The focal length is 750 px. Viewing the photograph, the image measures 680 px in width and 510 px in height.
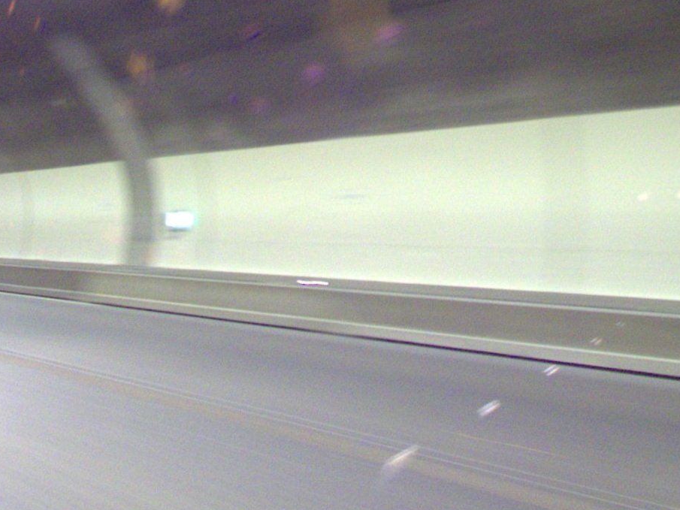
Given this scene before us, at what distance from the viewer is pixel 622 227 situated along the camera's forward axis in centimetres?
1231

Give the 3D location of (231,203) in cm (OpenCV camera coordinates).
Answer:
(-275, -128, 1888)

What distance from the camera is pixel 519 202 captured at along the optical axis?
1354 cm

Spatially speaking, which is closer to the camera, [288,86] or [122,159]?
[288,86]

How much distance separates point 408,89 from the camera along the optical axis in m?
14.3

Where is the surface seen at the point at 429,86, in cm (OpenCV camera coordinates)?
(169, -310, 1396)

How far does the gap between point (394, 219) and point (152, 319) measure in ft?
20.3

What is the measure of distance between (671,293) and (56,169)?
19.3 m

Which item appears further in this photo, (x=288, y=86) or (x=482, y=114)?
(x=288, y=86)

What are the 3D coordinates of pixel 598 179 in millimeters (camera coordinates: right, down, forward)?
(4352, -1232, 12532)

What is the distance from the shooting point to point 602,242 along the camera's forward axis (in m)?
12.5

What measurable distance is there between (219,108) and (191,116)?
3.87 feet

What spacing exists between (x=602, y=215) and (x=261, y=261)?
27.4 ft

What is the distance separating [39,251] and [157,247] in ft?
21.6

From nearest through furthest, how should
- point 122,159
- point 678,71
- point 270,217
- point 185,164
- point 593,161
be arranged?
point 678,71 → point 593,161 → point 270,217 → point 185,164 → point 122,159

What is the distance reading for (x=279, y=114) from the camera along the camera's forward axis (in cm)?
1684

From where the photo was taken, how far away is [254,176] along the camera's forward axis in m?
18.2

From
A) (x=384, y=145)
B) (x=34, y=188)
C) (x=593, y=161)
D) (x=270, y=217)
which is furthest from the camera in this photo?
(x=34, y=188)

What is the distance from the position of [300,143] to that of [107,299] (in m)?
6.05

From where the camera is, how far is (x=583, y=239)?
1275cm

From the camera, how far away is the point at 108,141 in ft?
71.0

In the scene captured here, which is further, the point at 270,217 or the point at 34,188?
the point at 34,188

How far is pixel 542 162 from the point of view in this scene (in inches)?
517
